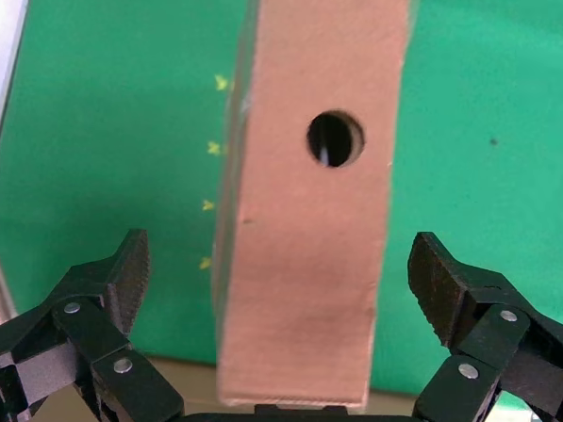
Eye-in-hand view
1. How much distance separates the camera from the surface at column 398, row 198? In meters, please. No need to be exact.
0.42 meters
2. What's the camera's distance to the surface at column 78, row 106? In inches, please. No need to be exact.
15 inches
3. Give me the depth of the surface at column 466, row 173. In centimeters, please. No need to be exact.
43 centimeters
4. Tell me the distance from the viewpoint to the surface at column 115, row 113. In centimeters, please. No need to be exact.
39 centimeters
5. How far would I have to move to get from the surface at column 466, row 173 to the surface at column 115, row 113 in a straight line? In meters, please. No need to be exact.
0.35 meters
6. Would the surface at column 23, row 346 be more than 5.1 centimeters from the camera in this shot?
yep
